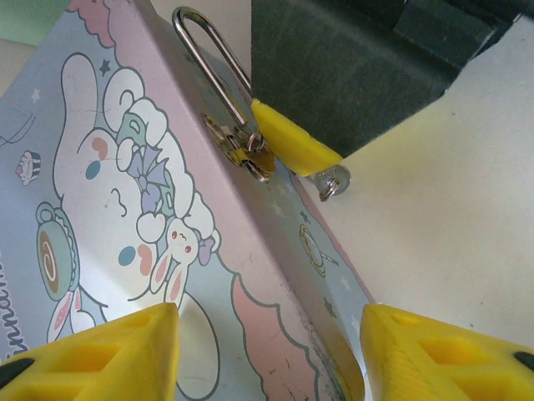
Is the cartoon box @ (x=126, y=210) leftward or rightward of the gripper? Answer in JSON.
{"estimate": "left"}

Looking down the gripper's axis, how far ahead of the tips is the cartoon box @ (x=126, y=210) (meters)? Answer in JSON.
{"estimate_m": 0.022}

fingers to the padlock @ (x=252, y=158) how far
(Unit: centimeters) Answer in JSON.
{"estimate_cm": 5.0}

